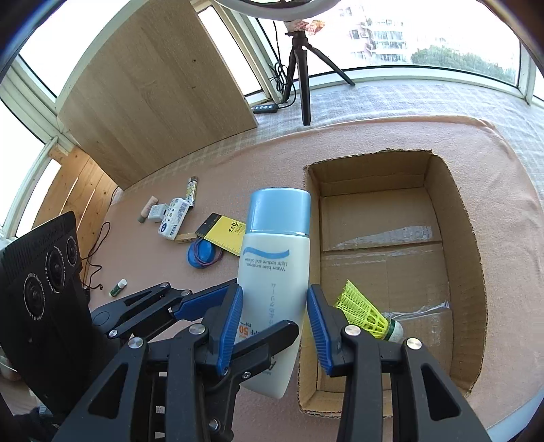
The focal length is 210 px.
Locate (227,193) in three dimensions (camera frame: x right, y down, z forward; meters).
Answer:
(-0.081, -0.075, 0.361)

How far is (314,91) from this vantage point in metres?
0.414

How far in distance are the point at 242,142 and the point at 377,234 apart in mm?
332

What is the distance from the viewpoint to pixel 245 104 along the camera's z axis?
0.378 metres

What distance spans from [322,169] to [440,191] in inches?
5.88

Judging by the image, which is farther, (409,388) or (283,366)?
(283,366)

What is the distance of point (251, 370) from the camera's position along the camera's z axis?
8.0 centimetres

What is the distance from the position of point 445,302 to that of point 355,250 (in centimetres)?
12.8

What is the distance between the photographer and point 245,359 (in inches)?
3.34

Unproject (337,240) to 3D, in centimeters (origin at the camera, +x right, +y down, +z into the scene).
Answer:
(7.7, 0.5, 24.4)

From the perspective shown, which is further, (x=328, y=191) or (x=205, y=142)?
(x=205, y=142)

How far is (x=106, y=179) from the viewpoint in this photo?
2.012ft

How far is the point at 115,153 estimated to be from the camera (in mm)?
475

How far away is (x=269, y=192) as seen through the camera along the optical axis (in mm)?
132

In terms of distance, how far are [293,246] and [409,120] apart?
356 millimetres

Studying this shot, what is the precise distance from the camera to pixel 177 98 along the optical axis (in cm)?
35.6

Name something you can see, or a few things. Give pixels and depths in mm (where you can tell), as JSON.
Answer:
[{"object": "blue round lid", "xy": [201, 257], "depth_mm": 305}, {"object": "wooden clothespin", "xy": [185, 237], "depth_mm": 342}, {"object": "table", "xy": [238, 163], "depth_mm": 386}, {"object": "tissue pack", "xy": [173, 223], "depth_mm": 342}, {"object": "yellow shuttlecock", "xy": [366, 315], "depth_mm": 161}, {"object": "cardboard box", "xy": [473, 272]}]

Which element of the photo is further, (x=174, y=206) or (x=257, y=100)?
(x=257, y=100)
